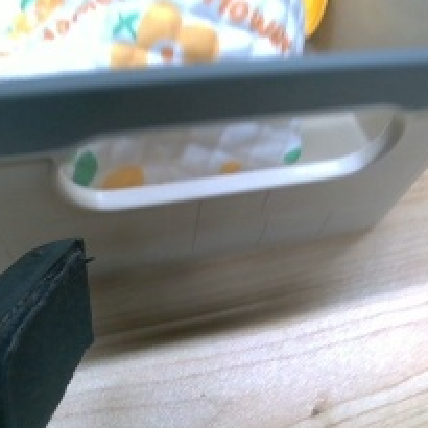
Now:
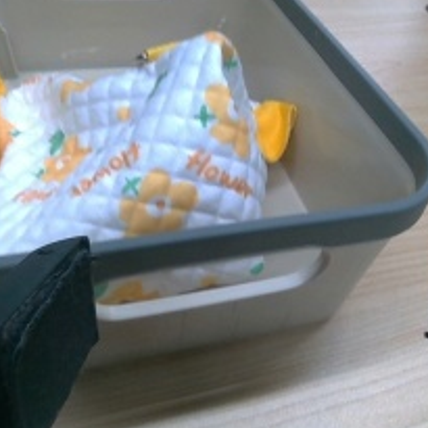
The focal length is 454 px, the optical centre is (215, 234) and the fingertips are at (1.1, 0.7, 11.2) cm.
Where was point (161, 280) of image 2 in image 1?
[168, 166]
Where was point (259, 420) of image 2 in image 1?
[290, 346]
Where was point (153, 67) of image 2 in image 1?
out of view
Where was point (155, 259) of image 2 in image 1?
[162, 112]
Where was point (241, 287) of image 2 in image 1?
[276, 172]
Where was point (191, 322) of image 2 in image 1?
[208, 220]
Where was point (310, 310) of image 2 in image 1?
[356, 211]
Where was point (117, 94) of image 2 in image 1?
out of view
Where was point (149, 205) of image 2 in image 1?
[151, 54]
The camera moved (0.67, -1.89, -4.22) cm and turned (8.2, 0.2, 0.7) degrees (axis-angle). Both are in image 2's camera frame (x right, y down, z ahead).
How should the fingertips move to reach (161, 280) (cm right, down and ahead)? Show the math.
Same point in image 1: (168, 166)
Lens distortion: small
Without the rotation = (168, 166) rotated by (-8.2, -0.2, -0.7) degrees = (166, 232)
Parallax in y = 232 - 280 = -48 px
Pixels from centre = 232 - 234 = -2 px
Depth = (focal length × move down - pixels from centre × move ahead) / parallax = (454 × (-1.89) - (-2) × (-4.22)) / (-48) = (-858.06 - 8.44) / (-48) = -866.5 / (-48) = 18.1 cm
Right of the camera = (x - centre x) × depth / focal length = (161 - 215) × 18.1 / 454 = -2.2 cm
Down from the camera = (y - centre y) × depth / focal length = (280 - 234) × 18.1 / 454 = 1.8 cm
Offset = (right, down, depth) - fingertips = (-2.2, 1.8, 18.1) - (1.1, 0.7, 11.2) = (-3.3, 1.1, 6.9) cm
Would closing now pinch that exact spot? no
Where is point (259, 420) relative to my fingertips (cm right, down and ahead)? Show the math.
Same point in image 1: (290, 346)
Lens distortion: small
Without the rotation = (290, 346) rotated by (-8.2, -0.2, -0.7) degrees = (294, 417)
Parallax in x = 294 - 259 = 35 px
Pixels from centre = 294 - 215 = 79 px
Depth = (focal length × move right - pixels from centre × move ahead) / parallax = (454 × 0.67 - 79 × (-4.22)) / 35 = (304.18 - (-333.38)) / 35 = 637.56 / 35 = 18.2 cm
Right of the camera = (x - centre x) × depth / focal length = (259 - 215) × 18.2 / 454 = 1.8 cm
Down from the camera = (y - centre y) × depth / focal length = (420 - 234) × 18.2 / 454 = 7.5 cm
Offset = (right, down, depth) - fingertips = (1.8, 7.5, 18.2) - (1.1, 0.7, 11.2) = (0.7, 6.8, 7.0) cm
Would closing now pinch that exact spot? no
